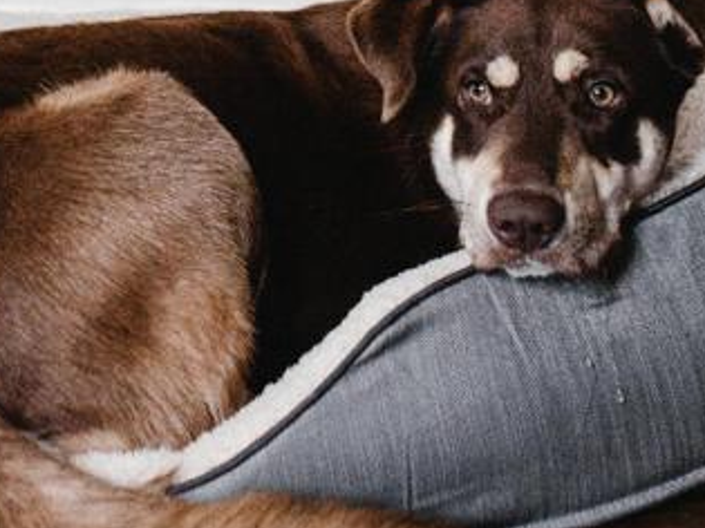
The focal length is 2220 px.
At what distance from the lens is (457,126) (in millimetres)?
2704

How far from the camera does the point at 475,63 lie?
8.75 ft

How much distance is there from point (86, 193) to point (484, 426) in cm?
50

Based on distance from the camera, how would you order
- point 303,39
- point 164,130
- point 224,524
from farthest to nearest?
point 303,39 → point 164,130 → point 224,524

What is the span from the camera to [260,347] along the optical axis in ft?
8.69

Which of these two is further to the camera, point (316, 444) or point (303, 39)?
point (303, 39)

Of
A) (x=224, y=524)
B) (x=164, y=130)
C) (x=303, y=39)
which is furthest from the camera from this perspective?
(x=303, y=39)

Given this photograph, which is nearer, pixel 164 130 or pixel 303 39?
pixel 164 130

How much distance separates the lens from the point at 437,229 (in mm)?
2851

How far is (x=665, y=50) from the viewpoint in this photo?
2.77 m

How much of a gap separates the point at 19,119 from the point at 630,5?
76 centimetres

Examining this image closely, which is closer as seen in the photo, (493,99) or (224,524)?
(224,524)

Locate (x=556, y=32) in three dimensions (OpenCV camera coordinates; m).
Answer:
(0.24, -0.27, 2.65)

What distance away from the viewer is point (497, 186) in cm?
250

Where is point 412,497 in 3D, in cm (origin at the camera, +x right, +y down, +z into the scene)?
(6, 25, 238)

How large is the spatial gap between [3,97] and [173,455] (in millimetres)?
528

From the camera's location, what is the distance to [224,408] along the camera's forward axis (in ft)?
8.08

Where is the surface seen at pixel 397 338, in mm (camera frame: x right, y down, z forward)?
(47, 80, 2387)

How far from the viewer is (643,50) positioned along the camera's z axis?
270 centimetres

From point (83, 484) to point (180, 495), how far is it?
20cm

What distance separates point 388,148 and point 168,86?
15.1 inches

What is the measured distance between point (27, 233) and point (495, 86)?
2.00 feet

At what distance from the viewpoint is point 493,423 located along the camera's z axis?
2410 mm
